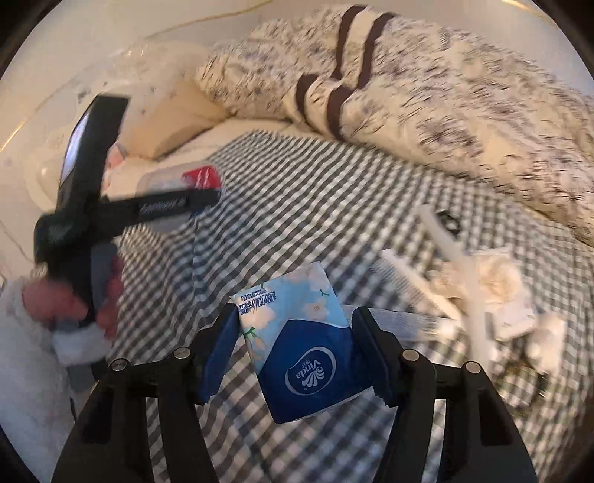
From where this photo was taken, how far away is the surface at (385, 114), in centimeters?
32.1
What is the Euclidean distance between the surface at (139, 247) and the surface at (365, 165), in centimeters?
40.7
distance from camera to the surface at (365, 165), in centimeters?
34.8
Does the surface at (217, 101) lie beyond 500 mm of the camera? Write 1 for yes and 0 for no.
1
